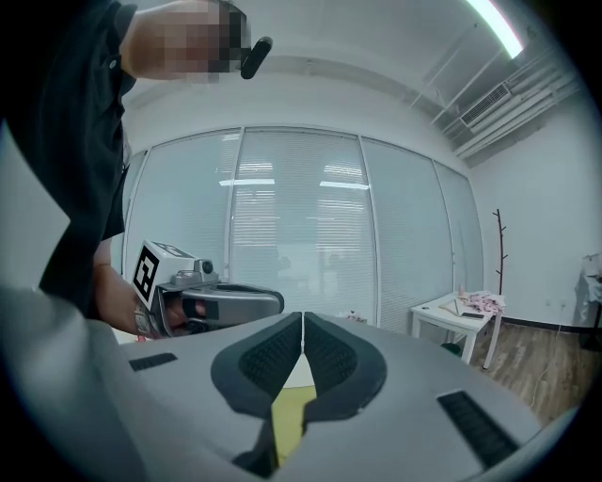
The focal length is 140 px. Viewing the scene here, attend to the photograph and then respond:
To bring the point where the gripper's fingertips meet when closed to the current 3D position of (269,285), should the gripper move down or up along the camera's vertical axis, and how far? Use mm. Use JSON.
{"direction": "down", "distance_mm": 249}

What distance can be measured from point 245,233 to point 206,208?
1.185 ft

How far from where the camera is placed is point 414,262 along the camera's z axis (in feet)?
3.483

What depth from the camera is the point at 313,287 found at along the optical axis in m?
0.953

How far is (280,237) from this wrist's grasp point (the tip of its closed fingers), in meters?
0.873

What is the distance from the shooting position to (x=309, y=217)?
1003 mm

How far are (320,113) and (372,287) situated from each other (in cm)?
166.9

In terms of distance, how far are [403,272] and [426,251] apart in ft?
1.201

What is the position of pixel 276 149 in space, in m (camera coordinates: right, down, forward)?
(-0.219, -0.751, 1.039)

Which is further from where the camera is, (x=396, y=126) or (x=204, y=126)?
(x=396, y=126)

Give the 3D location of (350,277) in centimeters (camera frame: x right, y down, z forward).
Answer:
(34.5, 26.4, 98.8)

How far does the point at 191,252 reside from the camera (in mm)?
866

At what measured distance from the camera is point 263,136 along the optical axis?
104.3 cm

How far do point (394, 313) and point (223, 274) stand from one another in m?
1.355

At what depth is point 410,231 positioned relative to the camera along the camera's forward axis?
1090 millimetres

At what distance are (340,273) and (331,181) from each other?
706mm

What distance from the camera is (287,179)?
1.017 meters

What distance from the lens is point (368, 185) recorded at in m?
1.087

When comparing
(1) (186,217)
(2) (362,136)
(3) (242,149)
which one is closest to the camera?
(1) (186,217)

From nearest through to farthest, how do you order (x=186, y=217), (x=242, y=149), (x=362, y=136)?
(x=186, y=217) → (x=242, y=149) → (x=362, y=136)

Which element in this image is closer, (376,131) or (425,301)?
(425,301)

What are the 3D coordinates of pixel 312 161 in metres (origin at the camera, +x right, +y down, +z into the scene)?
(0.080, -0.642, 1.061)

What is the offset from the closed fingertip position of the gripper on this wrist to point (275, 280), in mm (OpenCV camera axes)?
(-179, 210, 823)

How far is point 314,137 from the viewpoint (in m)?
1.096

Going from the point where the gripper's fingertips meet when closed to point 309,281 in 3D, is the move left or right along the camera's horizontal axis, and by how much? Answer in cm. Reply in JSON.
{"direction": "right", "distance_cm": 5.6}

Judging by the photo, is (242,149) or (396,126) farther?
(396,126)

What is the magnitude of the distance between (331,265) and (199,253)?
936mm
